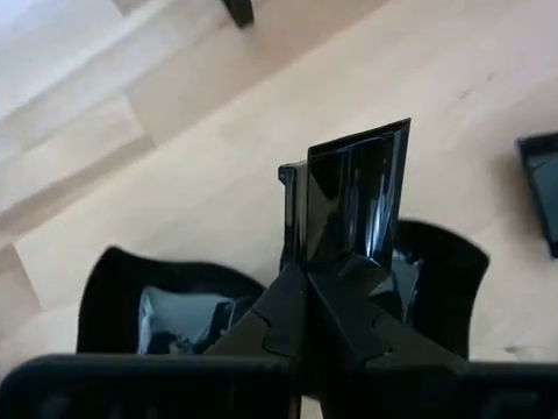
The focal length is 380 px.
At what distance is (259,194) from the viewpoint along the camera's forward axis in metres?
0.229

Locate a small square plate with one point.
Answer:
(352, 191)

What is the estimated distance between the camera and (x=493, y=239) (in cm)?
21.7

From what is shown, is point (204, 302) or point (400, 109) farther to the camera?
point (400, 109)

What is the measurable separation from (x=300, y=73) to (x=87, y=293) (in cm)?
18.2

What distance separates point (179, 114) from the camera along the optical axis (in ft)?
0.788

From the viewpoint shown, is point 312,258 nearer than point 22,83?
Yes

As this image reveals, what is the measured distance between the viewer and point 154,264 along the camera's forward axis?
0.205 m

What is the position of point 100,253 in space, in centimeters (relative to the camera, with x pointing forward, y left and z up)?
(22.7, 11.1, -2.7)

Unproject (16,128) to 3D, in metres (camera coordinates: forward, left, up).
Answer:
(0.245, 0.179, 0.055)

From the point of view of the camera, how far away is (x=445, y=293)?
0.195 metres

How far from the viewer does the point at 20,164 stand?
241 millimetres

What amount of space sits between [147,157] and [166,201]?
0.032 meters

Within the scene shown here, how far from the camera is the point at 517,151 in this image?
0.733 feet

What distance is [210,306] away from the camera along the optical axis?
0.196 m

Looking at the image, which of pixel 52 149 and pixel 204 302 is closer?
pixel 204 302

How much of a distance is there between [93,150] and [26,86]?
0.236ft

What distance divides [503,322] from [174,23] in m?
0.271
